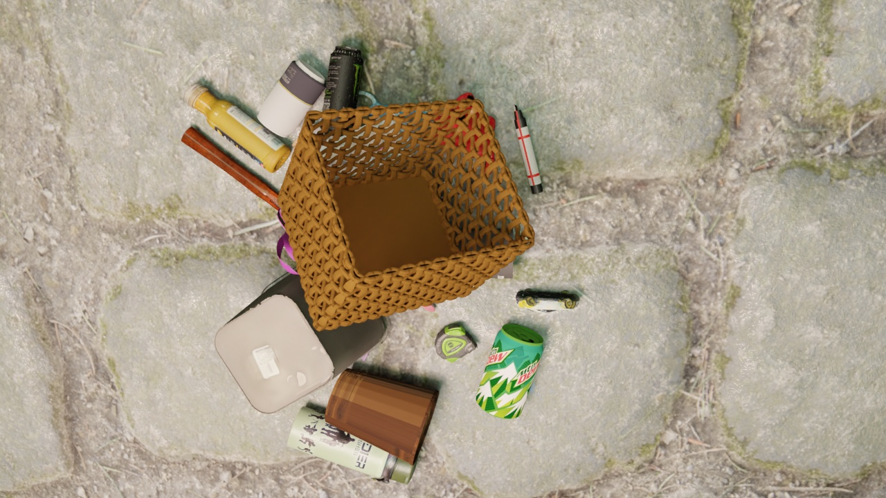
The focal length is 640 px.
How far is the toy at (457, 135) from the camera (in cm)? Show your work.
Edges: (426, 112), (486, 173)
Actual span across the view ~ 13.7 cm
Apparent span = sqrt((486 - 426)**2 + (173 - 112)**2) = 86 px
Distance = focal length * actual span / apparent span = 640 * 13.7 / 86 = 102.0 cm
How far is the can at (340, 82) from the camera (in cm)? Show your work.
Edges: (348, 46), (338, 110)
Actual span across the view ~ 10.2 cm
Apparent span = sqrt((348 - 338)**2 + (110 - 46)**2) = 65 px
Distance = focal length * actual span / apparent span = 640 * 10.2 / 65 = 100.4 cm
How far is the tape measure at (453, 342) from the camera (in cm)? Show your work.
Edges: (436, 353), (467, 332)
Actual span across the view ~ 6.5 cm
Apparent span = sqrt((467 - 436)**2 + (353 - 332)**2) = 37 px
Distance = focal length * actual span / apparent span = 640 * 6.5 / 37 = 112.4 cm
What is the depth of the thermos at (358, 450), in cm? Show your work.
Edges: (292, 424), (413, 470)
Actual span across the view ~ 23.5 cm
Apparent span = sqrt((413 - 292)**2 + (470 - 424)**2) = 129 px
Distance = focal length * actual span / apparent span = 640 * 23.5 / 129 = 116.6 cm
